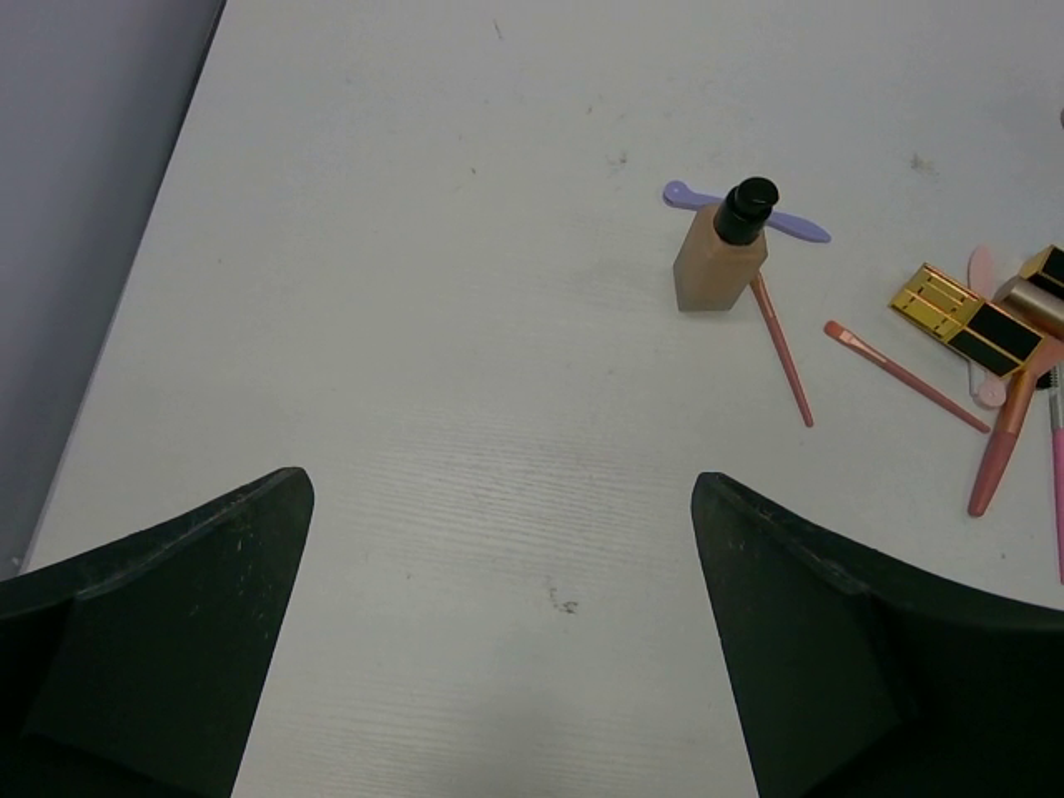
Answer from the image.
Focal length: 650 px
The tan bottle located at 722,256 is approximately 4.1 cm in width.
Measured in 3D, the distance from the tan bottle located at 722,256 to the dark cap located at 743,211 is 2.9 cm.
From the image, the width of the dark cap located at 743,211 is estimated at 2.1 cm.
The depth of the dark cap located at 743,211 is 29.3 cm.
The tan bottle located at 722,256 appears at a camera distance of 31.8 cm.
